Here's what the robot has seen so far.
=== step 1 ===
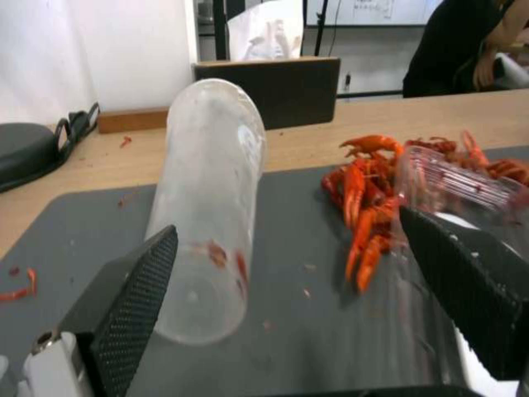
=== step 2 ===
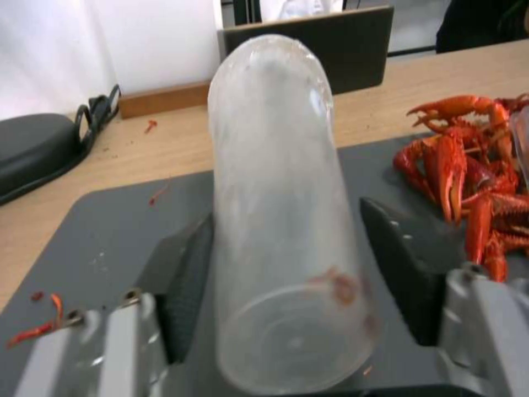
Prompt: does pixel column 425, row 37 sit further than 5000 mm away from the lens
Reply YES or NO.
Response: NO

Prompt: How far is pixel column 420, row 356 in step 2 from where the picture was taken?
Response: 123 mm

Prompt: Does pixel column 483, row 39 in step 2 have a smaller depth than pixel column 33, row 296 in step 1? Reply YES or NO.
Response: NO

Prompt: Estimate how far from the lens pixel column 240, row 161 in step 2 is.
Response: 125 mm

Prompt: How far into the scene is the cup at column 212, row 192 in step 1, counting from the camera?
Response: 148 mm

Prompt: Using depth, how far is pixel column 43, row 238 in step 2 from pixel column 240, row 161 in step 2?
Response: 190 mm

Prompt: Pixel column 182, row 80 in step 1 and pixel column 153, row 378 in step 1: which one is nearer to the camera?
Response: pixel column 153, row 378 in step 1

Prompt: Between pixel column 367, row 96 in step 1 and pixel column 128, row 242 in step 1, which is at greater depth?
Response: pixel column 367, row 96 in step 1

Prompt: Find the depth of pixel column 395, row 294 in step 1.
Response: 173 mm

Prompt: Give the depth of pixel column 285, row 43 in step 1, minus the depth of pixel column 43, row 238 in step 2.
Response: 212 mm

